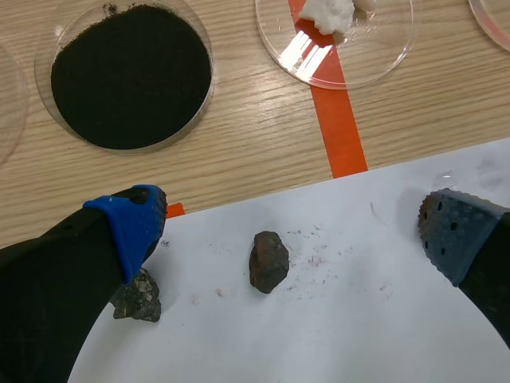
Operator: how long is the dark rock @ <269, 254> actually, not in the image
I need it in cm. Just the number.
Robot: 2.9
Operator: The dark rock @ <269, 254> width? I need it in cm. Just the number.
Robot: 1.9
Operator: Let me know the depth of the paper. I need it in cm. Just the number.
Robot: 16.5
